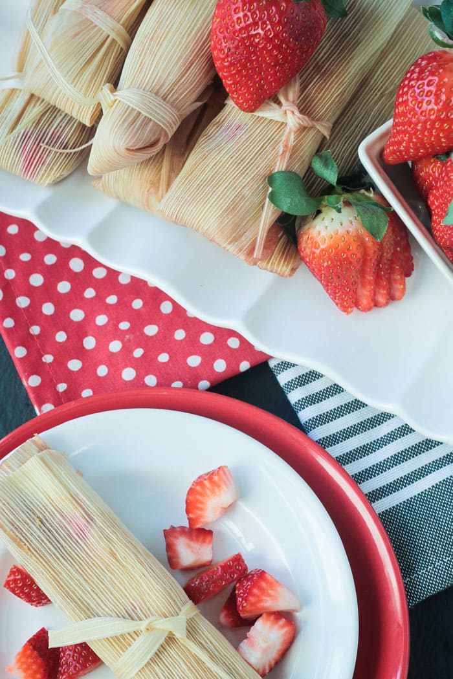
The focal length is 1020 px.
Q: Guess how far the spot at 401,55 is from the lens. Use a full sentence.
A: The spot at 401,55 appears at a camera distance of 454 mm.
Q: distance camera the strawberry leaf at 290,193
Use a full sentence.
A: From the viewpoint of this photo, the strawberry leaf at 290,193 is 431 mm away.
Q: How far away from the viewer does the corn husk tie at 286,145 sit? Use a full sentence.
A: The camera is separated from the corn husk tie at 286,145 by 439 mm.
